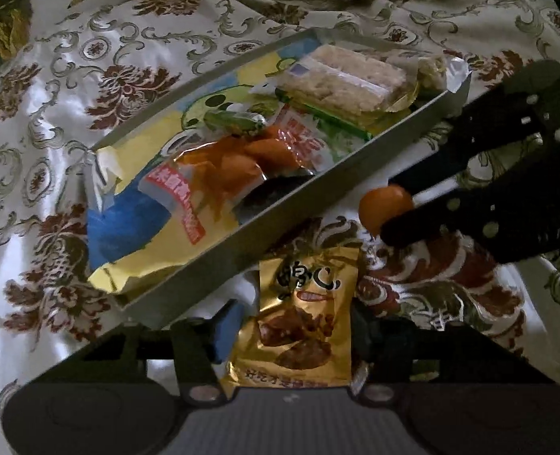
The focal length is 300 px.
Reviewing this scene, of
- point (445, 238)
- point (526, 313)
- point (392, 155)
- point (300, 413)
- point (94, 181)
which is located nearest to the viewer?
point (300, 413)

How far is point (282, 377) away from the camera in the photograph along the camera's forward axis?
0.436 ft

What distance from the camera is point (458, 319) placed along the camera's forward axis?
0.141 metres

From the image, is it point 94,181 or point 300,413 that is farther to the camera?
point 94,181

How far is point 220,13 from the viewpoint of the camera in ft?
1.634

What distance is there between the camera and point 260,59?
359mm

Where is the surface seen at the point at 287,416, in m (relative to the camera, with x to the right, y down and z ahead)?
(0.001, 0.038, 0.051)

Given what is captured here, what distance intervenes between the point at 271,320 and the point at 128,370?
0.311 feet

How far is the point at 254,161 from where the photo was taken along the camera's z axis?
0.194 metres

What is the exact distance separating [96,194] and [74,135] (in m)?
0.194

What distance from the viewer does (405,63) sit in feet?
0.728

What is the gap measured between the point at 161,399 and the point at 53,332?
0.157 metres

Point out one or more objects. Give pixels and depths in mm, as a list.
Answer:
- gold snack packet [305,317]: 148 mm
- small green wrapped sweet [232,120]: 210 mm
- grey tray [289,205]: 172 mm
- small orange fruit [381,205]: 159 mm

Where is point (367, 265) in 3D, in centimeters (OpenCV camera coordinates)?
(5.4, 2.4, 17.9)

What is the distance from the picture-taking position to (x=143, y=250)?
196 mm

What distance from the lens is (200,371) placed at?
2.66 inches

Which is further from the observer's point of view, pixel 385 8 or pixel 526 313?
pixel 385 8

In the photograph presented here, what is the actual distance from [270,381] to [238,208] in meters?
0.123
